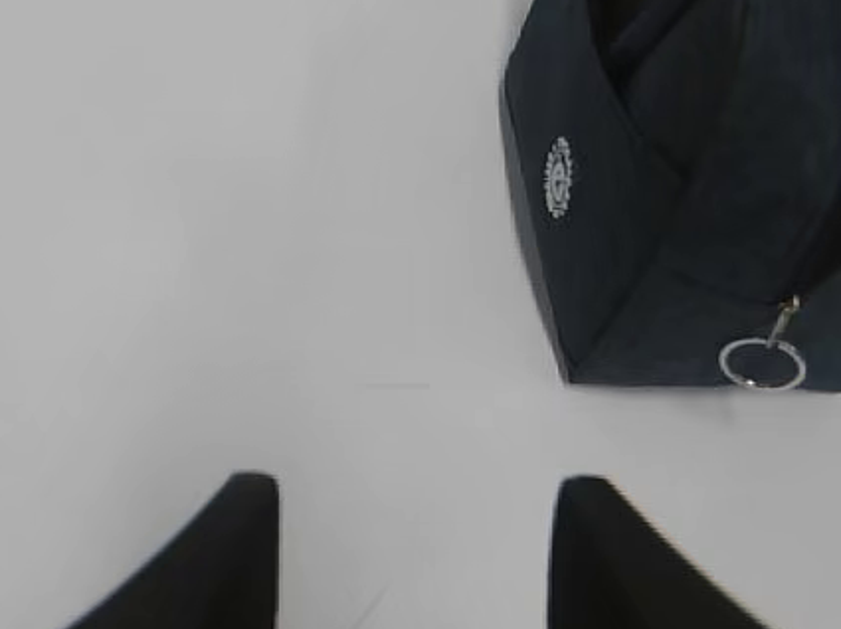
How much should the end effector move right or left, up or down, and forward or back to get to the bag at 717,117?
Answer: Right: 3.8 inches, then up: 0.3 inches, then forward: 8.0 inches.
